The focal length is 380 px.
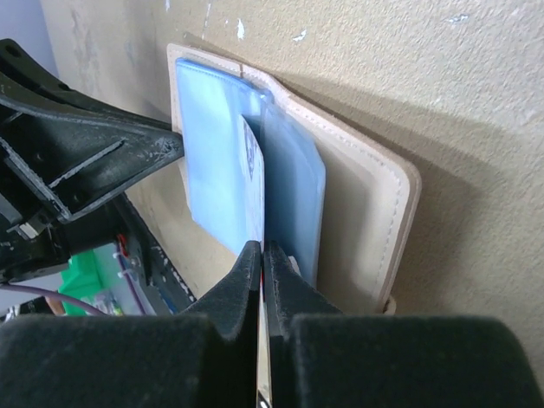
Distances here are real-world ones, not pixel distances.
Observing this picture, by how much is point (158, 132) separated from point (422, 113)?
0.147 metres

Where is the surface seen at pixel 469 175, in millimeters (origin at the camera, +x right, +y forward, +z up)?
(49, 94, 7)

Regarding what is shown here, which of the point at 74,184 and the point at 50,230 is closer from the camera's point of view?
the point at 74,184

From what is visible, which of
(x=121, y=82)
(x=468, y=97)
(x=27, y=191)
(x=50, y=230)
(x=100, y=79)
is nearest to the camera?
(x=468, y=97)

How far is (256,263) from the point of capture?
115mm

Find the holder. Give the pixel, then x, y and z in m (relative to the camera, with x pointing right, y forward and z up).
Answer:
(365,194), at (0.029, 0.117, 0.003)

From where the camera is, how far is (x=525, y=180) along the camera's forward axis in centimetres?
8.4

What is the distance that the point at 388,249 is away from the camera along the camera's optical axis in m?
0.114

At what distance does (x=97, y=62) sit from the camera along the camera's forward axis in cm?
34.6

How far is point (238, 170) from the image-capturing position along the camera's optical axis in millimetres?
174

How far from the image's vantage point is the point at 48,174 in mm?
207

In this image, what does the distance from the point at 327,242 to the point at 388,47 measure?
0.070 meters

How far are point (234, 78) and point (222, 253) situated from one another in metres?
0.123

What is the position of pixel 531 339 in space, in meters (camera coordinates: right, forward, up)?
(0.065, 0.093, -0.034)

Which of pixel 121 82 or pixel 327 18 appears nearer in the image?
pixel 327 18

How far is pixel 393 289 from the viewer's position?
0.416 feet

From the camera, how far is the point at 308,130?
0.432 feet

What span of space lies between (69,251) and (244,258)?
36.4 cm

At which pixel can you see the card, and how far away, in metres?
(255,181), 0.149 metres
